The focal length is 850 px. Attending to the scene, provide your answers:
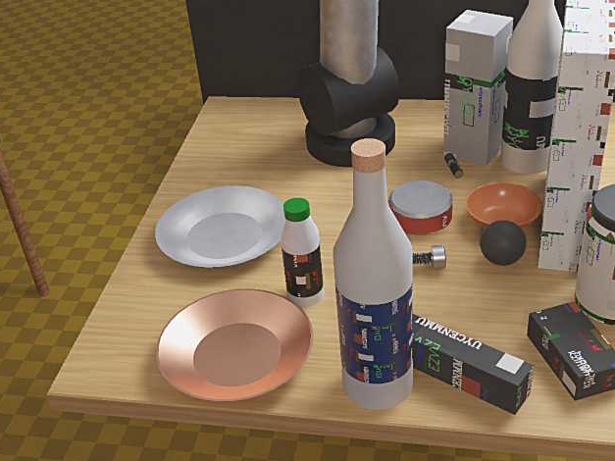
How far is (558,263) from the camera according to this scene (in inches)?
41.09

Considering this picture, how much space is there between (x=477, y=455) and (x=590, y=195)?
2.710 feet

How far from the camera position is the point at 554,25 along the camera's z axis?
3.620 ft

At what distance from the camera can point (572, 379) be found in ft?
2.882

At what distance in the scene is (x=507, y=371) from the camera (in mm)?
867

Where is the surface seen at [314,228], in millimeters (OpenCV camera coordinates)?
(8, -3, 984)

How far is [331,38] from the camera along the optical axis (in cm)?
117.5

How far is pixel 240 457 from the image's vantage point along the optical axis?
1.689 m

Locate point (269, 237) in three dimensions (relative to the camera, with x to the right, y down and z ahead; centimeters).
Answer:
(-5.1, 1.0, 113.1)

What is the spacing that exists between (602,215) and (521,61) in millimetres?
308

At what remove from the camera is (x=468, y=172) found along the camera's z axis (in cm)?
123.7

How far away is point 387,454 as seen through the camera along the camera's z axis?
5.469ft

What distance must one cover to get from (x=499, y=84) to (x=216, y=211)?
0.435 metres

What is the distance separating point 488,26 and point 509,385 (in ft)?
1.701

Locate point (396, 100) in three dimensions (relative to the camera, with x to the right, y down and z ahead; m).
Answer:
(0.132, -0.192, 1.261)

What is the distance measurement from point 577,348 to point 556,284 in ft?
0.484

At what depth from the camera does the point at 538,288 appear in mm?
1027
